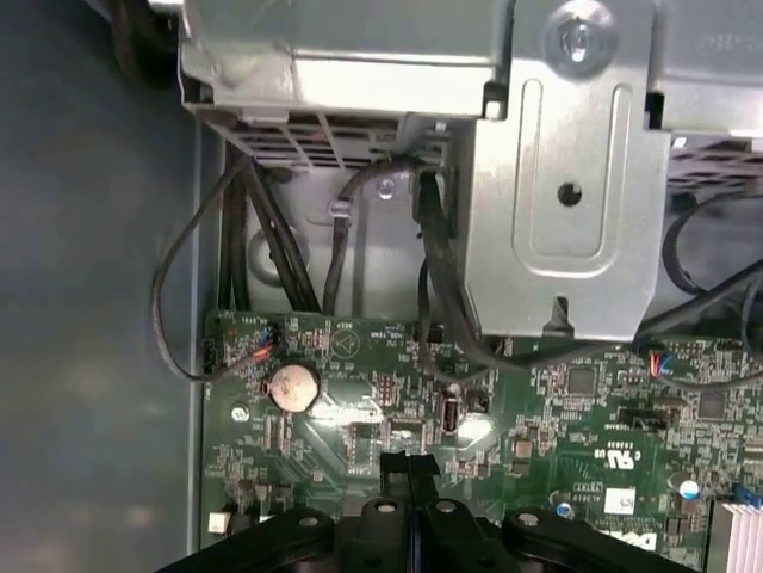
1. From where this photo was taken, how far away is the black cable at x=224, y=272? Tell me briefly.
Maybe 8.5 inches.
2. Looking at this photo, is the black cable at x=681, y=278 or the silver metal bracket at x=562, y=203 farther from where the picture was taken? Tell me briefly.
That's the black cable.
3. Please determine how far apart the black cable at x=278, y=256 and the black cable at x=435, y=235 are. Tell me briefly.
Straight line: 4.0 inches.
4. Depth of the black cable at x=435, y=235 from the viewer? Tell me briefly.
The black cable at x=435, y=235 sits about 5.1 inches away.
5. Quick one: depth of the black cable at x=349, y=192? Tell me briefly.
Somewhere near 8.2 inches.
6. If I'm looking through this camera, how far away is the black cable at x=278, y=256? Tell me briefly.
It's about 8.3 inches away.
